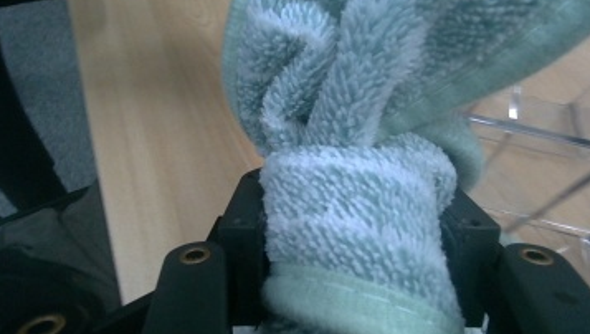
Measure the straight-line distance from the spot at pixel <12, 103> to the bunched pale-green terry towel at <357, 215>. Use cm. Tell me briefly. approx 40.1 centimetres
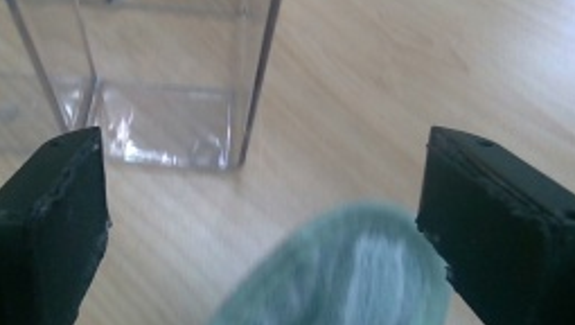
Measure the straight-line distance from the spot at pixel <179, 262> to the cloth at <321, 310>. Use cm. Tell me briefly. approx 8.9 centimetres
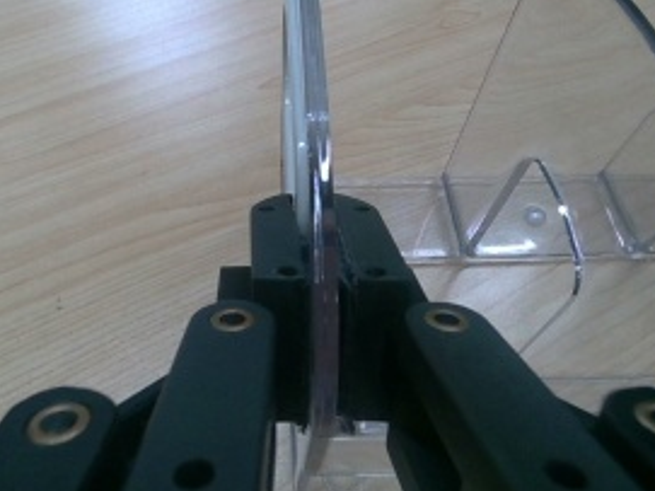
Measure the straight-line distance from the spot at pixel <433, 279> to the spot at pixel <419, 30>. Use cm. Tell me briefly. approx 17.7 centimetres
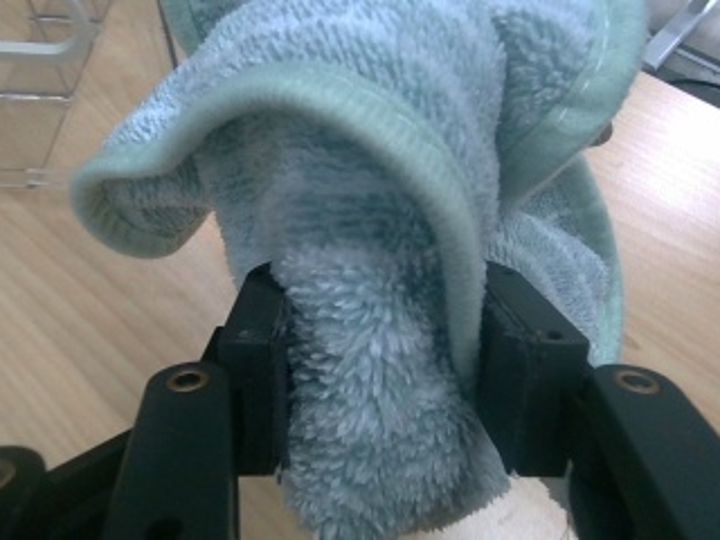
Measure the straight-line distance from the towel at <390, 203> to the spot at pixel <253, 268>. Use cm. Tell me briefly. approx 3.2 centimetres
